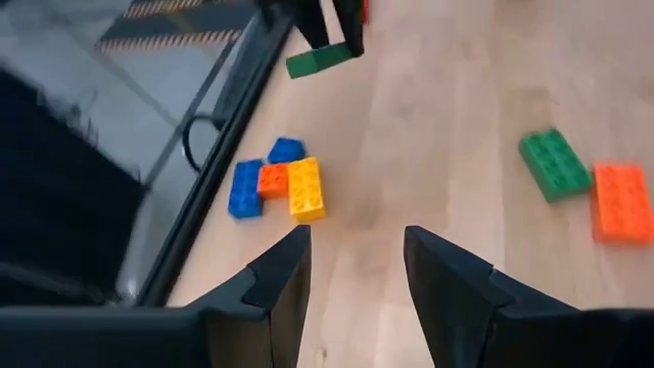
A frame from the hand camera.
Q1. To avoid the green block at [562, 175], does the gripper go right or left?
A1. left

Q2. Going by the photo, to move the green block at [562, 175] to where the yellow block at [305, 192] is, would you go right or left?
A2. left

